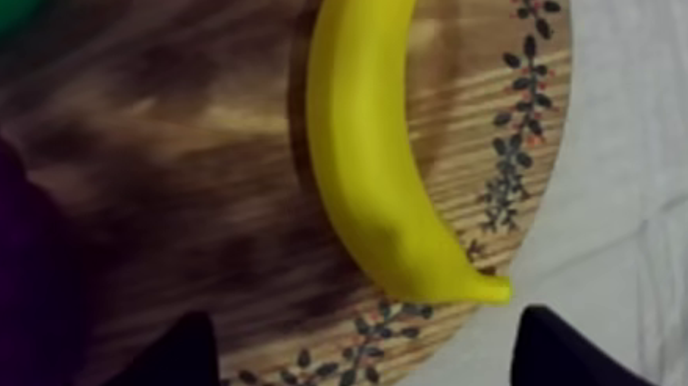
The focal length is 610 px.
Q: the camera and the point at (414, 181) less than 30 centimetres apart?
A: yep
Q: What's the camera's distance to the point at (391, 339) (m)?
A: 0.245 metres
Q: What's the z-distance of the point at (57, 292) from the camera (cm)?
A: 18.3 centimetres
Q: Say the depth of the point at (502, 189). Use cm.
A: 24.3 centimetres
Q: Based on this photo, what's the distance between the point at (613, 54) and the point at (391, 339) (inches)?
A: 6.6 inches
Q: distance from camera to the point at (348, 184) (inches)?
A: 7.8 inches
